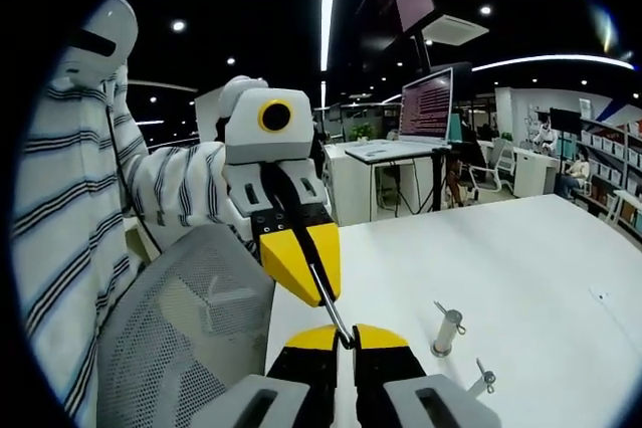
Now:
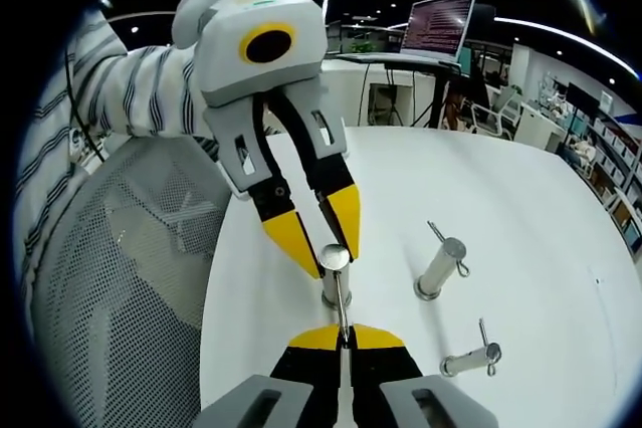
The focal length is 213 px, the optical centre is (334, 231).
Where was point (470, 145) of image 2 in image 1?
[469, 218]
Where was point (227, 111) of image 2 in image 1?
moved
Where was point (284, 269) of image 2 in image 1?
hidden
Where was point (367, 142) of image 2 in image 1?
[379, 235]
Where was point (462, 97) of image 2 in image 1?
[460, 163]
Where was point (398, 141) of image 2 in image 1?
[406, 230]
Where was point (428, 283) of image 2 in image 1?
[440, 344]
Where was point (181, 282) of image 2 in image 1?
[233, 358]
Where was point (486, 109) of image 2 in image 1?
[483, 168]
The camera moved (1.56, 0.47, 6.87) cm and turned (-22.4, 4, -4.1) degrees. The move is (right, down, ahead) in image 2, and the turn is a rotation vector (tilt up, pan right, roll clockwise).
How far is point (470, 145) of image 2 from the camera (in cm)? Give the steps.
In image 1: (469, 218)
Lens distortion: too large to triangulate
Estimated depth: about 39.5 cm
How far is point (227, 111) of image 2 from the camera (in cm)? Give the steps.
In image 1: it moved, so can't triangulate
Estimated depth: about 10.4 cm
